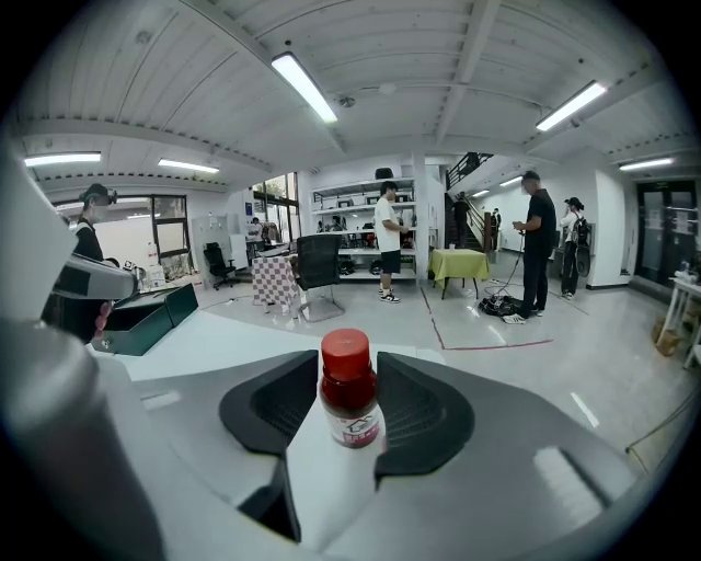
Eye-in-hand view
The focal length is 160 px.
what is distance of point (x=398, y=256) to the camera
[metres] Its depth is about 2.346 metres.
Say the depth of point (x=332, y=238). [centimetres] The camera is 183.5 centimetres from point (x=332, y=238).
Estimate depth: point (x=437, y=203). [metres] 4.565 metres or so.
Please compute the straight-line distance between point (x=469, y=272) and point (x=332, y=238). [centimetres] Close to 187.7 centimetres.
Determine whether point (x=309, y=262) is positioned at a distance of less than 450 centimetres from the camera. Yep.
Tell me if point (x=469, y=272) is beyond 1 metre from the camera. Yep.
